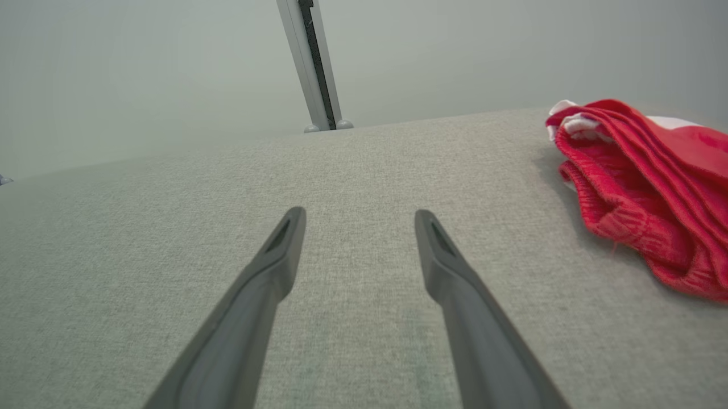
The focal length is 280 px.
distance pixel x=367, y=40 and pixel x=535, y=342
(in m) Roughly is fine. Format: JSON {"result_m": 0.56}
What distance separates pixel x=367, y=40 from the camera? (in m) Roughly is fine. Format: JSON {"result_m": 0.54}
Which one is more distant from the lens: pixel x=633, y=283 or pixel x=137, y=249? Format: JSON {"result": "pixel x=137, y=249"}
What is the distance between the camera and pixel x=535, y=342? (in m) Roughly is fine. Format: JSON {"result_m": 0.12}
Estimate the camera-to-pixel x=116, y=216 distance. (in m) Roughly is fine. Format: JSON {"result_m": 0.26}
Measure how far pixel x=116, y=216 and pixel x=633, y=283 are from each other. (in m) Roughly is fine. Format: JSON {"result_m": 0.39}
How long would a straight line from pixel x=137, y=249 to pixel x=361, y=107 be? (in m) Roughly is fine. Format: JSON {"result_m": 0.51}
